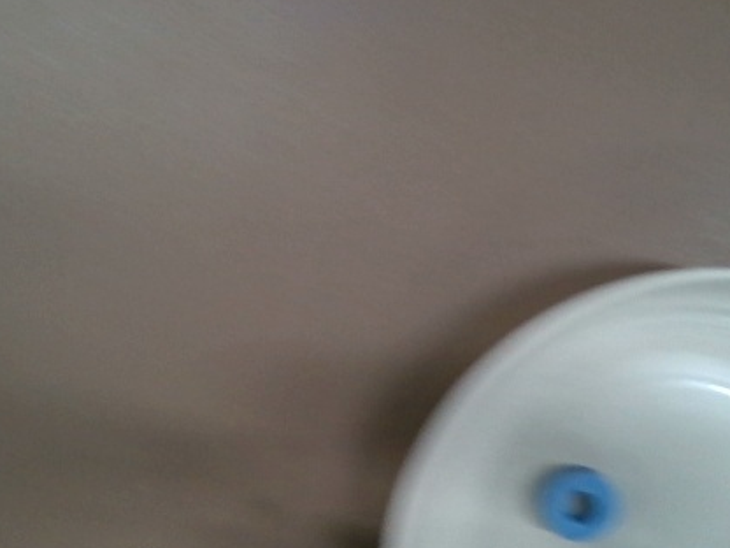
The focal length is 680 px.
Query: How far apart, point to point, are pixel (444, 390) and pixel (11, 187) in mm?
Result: 156 millimeters
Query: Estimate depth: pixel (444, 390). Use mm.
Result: 229 millimeters
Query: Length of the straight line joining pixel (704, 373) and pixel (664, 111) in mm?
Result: 89 millimeters
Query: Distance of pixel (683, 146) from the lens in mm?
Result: 226 millimeters
